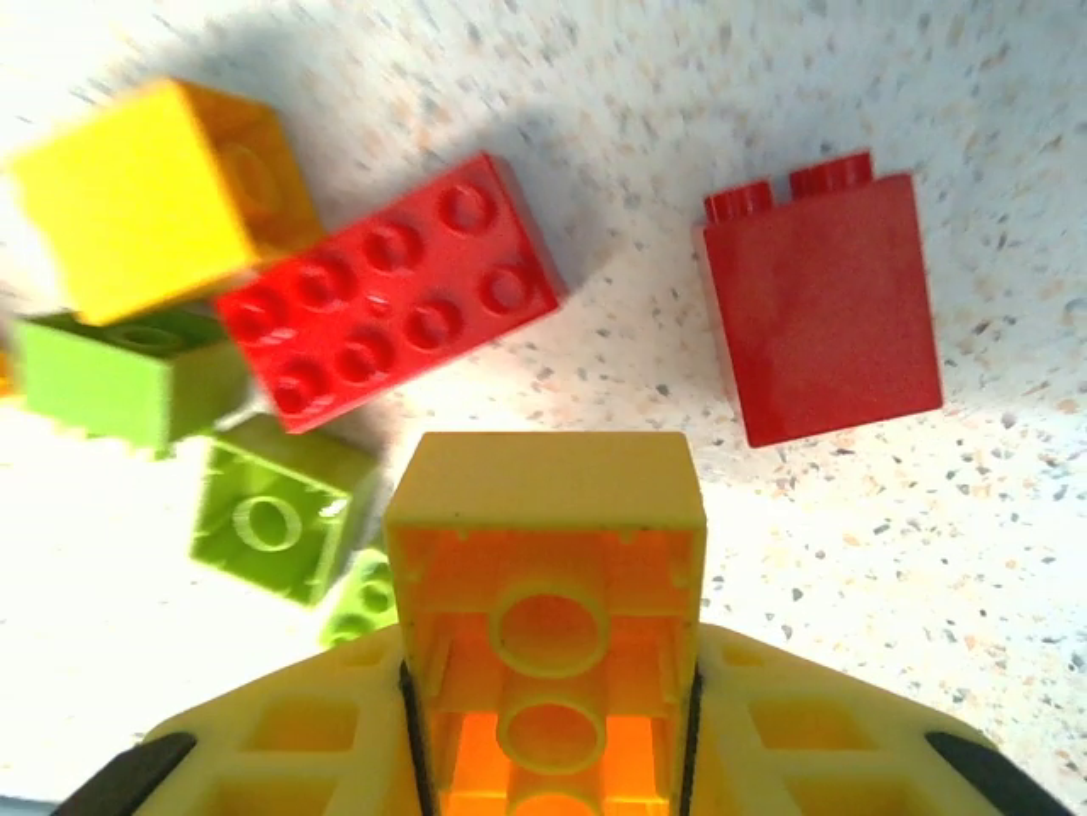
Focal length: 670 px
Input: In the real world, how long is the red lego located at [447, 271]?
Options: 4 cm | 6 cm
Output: 6 cm
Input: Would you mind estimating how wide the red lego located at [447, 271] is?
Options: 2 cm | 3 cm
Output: 3 cm
